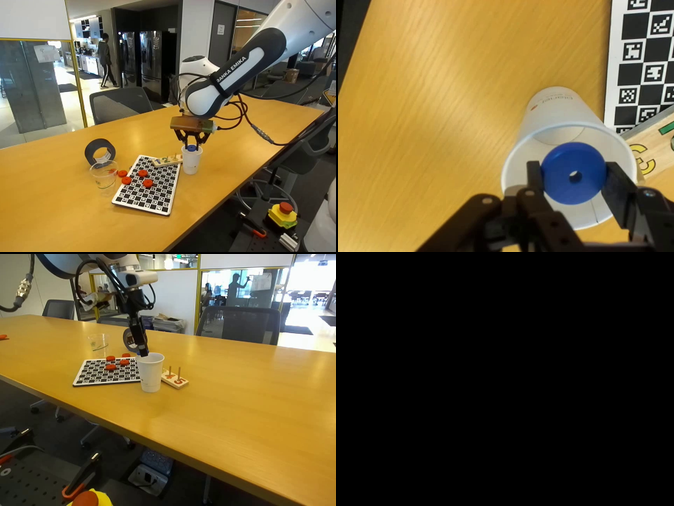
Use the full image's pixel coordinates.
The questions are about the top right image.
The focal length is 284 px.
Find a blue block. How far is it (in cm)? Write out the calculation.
Position in the image: (573, 158)
Edge pixels: (568, 143), (580, 203)
Size in pixels = √((580 - 568)² + (203 - 143)²) = 61 px
Physical size ≈ 3.7 cm
Distance from the camera = focal length · physical size / size in pixels = 284 · 3.7 / 61 = 17.2 cm
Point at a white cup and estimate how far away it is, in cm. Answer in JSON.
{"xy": [552, 108], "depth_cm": 19.9}
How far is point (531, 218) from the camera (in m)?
0.101
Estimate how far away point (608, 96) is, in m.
0.263
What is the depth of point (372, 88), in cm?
27.7
